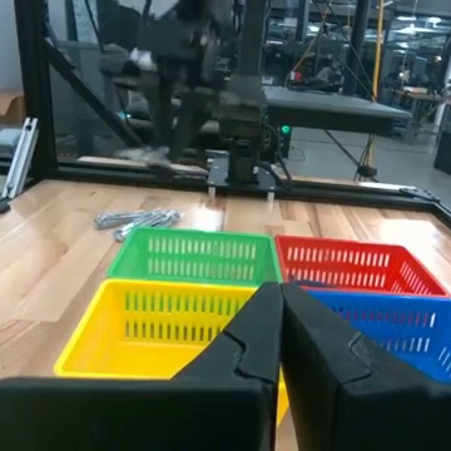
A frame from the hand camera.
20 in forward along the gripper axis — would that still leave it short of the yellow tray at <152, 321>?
No.
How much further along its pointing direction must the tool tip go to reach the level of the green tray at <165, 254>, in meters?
Looks like 0.311 m.
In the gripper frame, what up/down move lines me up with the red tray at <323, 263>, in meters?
Move 0.142 m down.
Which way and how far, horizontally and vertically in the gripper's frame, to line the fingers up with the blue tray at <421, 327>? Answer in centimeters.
Shift 14.3 cm right and 15.2 cm down.
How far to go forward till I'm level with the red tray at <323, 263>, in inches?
Around 12.6 in to go.
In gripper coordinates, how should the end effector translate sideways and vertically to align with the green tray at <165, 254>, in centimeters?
Move 10.0 cm left and 12.8 cm down.
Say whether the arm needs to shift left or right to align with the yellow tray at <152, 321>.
Left, judging by the image.
